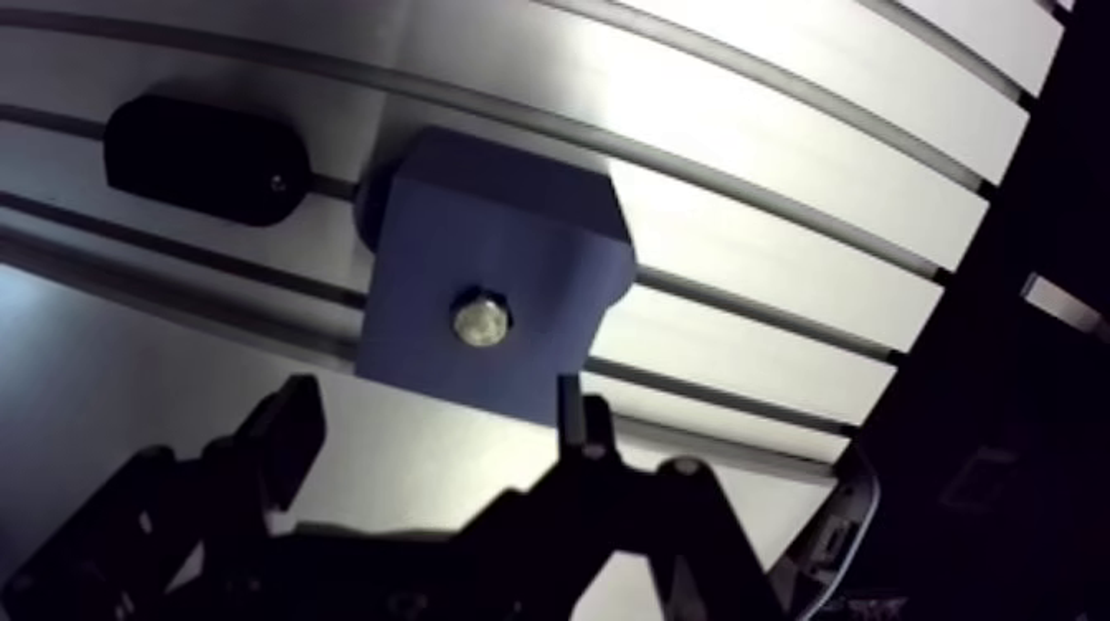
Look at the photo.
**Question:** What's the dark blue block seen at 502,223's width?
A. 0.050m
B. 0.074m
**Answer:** B.

